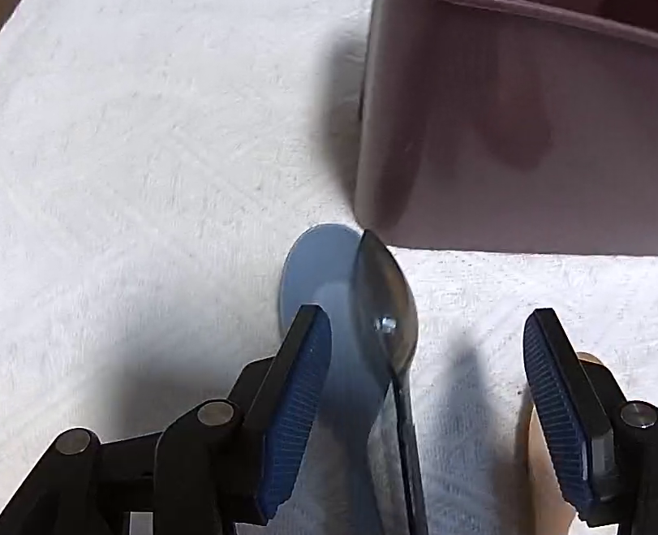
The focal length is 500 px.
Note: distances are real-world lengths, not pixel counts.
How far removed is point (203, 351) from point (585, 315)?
0.14 meters

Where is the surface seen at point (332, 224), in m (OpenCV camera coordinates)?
(0.001, -0.015, 0.175)

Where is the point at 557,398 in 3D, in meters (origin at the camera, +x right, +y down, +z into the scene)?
(0.044, 0.028, 0.090)

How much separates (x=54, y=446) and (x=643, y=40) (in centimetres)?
15.1

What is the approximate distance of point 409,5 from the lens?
9.6cm

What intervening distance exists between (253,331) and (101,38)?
0.18 metres

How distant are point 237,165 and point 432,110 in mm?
99

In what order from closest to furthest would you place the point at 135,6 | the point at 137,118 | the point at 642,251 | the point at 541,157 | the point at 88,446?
the point at 88,446 < the point at 541,157 < the point at 642,251 < the point at 137,118 < the point at 135,6

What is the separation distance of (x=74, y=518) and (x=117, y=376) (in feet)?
0.31

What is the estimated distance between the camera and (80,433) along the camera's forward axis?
0.08 meters

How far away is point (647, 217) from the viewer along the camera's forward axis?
156mm

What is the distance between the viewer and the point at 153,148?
0.20 meters

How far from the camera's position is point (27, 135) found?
0.19m

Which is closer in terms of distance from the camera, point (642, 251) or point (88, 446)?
point (88, 446)

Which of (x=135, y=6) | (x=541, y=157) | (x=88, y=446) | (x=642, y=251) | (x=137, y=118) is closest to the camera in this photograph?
(x=88, y=446)

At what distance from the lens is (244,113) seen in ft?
0.69

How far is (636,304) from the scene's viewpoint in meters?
0.17

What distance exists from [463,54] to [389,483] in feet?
0.40

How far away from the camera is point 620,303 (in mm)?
173

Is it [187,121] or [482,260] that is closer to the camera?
[482,260]

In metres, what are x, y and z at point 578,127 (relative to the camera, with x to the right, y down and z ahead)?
(0.067, -0.037, 0.118)

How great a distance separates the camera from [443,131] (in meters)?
0.13

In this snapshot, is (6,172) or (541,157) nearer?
(541,157)
